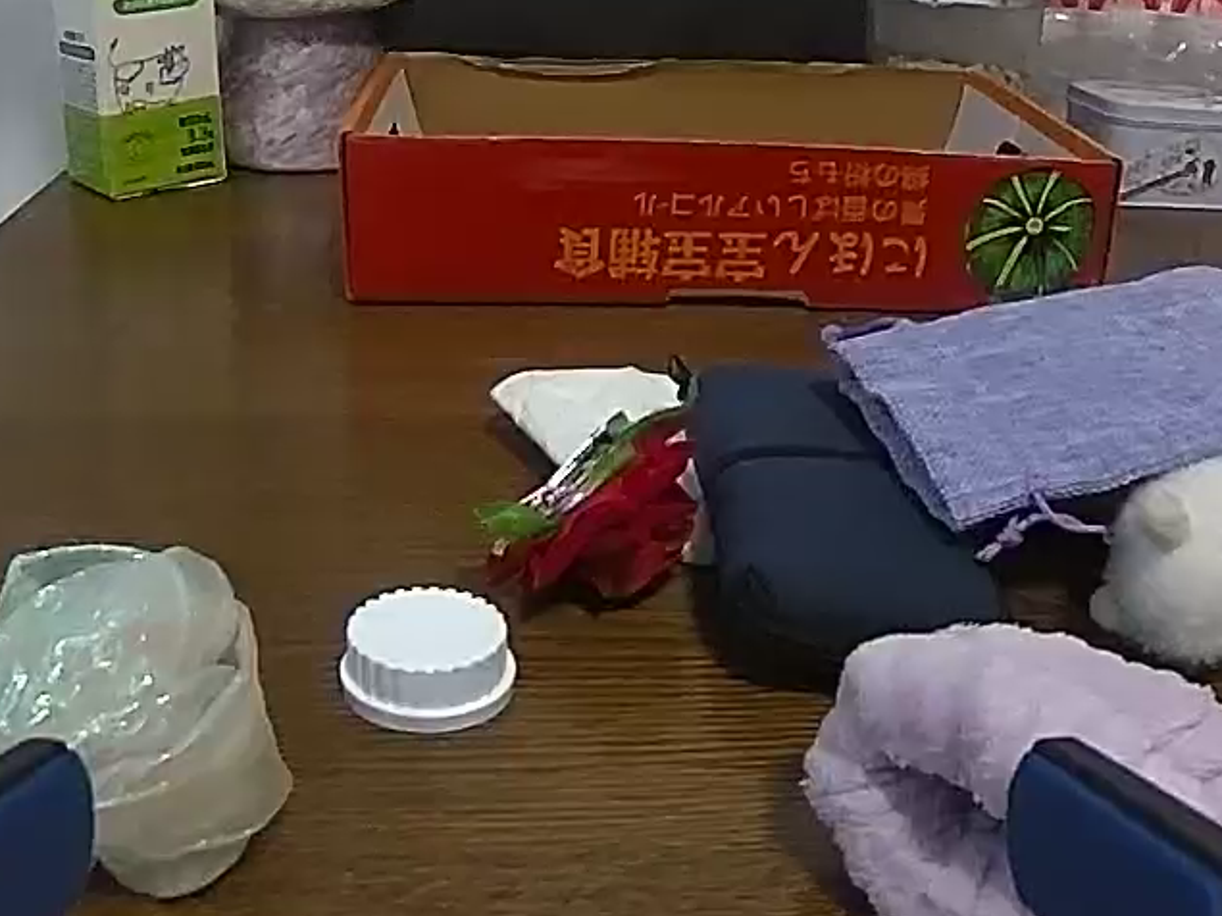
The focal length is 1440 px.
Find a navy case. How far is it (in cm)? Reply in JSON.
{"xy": [820, 512], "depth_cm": 35.3}
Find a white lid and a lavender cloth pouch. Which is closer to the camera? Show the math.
White lid: pixel (430, 657), depth ≈ 31.8 cm
Lavender cloth pouch: pixel (1109, 378), depth ≈ 37.7 cm
Depths: 31.8 < 37.7
Closer to the camera: white lid
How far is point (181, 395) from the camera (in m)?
0.50
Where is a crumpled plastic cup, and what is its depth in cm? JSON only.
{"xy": [137, 695], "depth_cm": 24.8}
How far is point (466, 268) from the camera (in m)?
0.58
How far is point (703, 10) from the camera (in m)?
0.78
